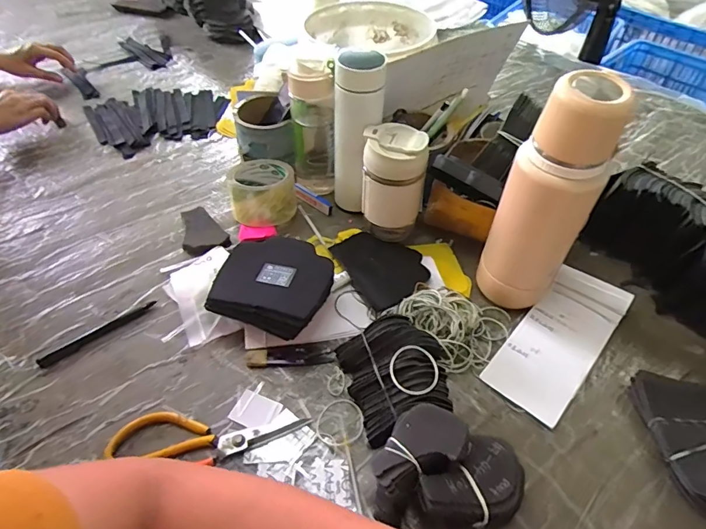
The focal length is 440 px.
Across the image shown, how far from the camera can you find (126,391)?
0.487 m

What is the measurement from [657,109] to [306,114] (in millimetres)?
716

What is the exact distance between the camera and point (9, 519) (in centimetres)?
20.6

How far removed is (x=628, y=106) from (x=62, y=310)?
0.668 m

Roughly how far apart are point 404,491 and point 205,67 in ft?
3.347

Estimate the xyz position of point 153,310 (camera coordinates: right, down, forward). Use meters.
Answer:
(-0.255, 0.059, 0.557)

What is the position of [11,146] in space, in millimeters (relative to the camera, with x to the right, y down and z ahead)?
(-649, -225, 831)

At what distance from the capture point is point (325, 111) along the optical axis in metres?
0.627

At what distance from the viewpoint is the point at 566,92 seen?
381mm

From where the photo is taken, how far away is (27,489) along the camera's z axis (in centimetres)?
22.3

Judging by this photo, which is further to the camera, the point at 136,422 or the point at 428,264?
the point at 428,264

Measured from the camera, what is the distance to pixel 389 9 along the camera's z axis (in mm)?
752

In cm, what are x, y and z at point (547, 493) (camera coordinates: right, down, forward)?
(18.7, 22.1, 42.0)

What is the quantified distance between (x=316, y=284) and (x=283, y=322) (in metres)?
0.060

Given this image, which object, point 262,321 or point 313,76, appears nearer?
point 262,321

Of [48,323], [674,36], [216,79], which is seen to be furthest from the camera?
[674,36]

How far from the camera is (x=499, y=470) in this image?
376 mm

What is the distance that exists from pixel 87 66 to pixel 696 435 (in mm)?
1278

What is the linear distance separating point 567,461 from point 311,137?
0.542 m

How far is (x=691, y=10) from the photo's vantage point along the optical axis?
2.129 m

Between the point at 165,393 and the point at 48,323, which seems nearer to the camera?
the point at 165,393

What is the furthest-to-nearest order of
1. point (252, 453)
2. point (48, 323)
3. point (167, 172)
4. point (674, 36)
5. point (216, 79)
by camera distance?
point (674, 36), point (216, 79), point (167, 172), point (48, 323), point (252, 453)

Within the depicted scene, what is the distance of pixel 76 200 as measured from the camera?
0.705 metres
